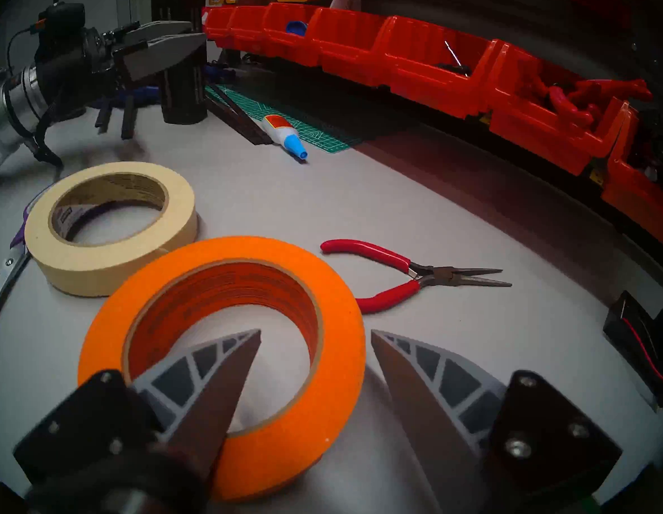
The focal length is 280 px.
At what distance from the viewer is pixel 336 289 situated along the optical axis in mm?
126

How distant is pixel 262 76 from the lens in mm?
635

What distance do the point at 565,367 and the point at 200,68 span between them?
19.50 inches

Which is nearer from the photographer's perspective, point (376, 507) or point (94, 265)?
point (376, 507)

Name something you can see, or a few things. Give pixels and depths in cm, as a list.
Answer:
- cream tape roll (117, 268): 13.4 cm
- orange tape roll (225, 249): 13.7 cm

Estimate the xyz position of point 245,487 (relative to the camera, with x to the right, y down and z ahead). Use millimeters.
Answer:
(-26, 70, 72)

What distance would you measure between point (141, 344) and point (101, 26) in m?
2.431

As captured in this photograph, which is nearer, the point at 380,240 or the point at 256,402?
the point at 256,402

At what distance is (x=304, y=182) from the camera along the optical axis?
0.273m

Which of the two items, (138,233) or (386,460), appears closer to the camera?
(386,460)

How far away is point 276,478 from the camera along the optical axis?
75mm

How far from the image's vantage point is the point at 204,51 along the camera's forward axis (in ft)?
1.071

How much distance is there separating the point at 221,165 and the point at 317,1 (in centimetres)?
38.6

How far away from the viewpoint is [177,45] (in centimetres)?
20.8

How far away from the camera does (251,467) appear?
76mm

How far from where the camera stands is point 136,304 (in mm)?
108

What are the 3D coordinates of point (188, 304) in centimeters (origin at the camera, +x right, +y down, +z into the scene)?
(-7.3, 2.5, 13.4)

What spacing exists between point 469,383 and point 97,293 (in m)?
0.190
